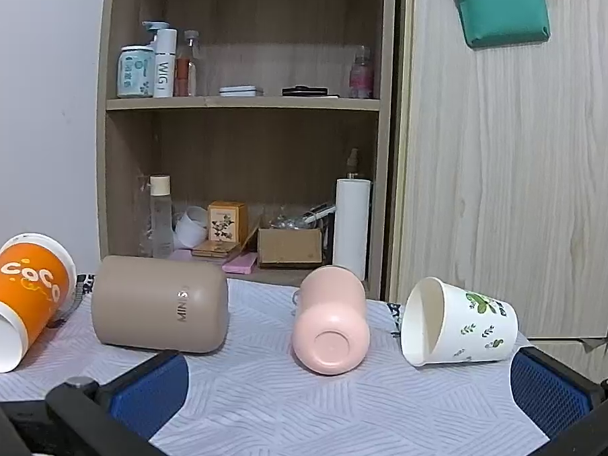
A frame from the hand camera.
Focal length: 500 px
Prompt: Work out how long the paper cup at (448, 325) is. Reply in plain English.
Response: 0.100 m, roughly.

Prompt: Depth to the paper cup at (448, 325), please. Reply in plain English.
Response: It's roughly 0.367 m from the lens.

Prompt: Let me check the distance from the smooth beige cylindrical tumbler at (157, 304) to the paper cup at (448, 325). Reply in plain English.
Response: Looks like 0.224 m.

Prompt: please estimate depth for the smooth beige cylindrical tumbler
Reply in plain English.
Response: I'd estimate 0.365 m.

